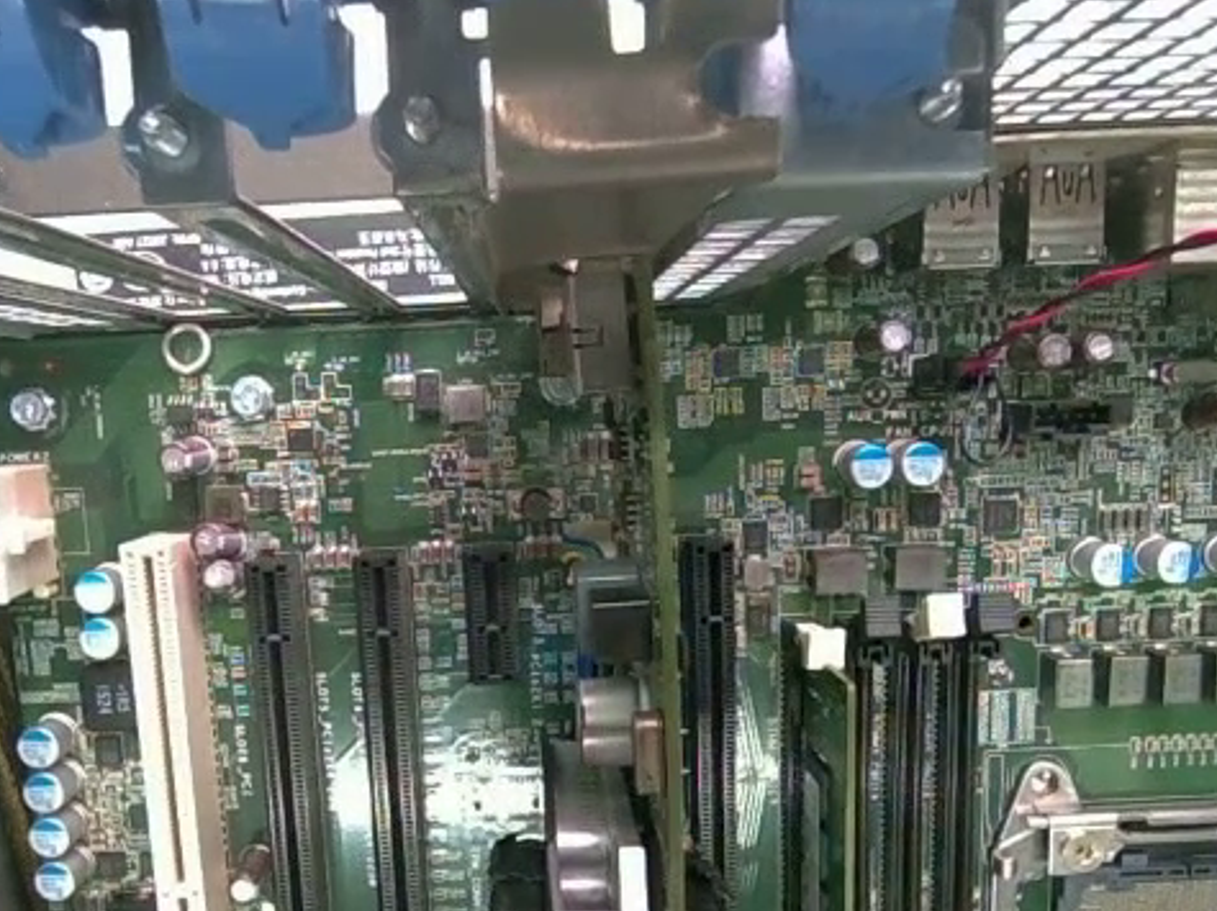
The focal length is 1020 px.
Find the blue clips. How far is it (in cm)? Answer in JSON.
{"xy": [245, 29], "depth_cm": 6.7}
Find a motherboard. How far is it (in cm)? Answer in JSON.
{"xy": [406, 465], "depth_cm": 19.1}
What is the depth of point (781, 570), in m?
0.193
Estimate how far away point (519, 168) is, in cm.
8.0
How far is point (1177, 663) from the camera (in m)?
0.189
